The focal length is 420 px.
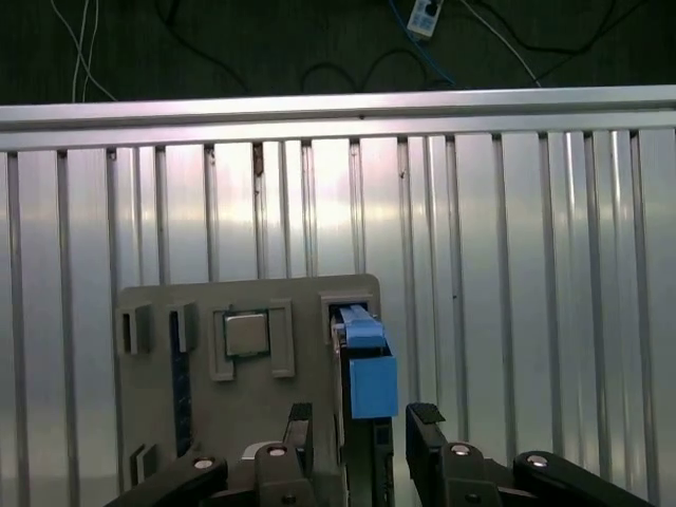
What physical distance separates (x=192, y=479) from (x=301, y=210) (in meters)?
0.261

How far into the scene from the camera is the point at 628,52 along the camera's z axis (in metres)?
1.226

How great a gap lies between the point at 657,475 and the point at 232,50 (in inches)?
50.10

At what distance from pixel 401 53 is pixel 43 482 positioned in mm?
1233

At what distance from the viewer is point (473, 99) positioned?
34.8 cm

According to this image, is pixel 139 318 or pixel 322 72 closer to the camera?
pixel 139 318

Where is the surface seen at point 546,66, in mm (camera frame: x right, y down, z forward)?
(618, -564, 1215)

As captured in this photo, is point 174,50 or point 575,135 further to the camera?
point 174,50

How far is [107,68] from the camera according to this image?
46.55 inches

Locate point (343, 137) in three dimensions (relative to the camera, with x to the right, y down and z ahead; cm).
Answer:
(0.7, -10.0, 34.8)

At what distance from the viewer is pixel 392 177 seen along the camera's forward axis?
0.348m

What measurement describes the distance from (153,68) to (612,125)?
120.1 centimetres

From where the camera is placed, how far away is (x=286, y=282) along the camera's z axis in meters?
0.335

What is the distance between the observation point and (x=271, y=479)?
99 mm

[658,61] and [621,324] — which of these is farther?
[658,61]

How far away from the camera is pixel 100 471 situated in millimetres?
336

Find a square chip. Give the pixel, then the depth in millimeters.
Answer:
(245,334), 323 millimeters

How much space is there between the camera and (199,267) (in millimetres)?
341
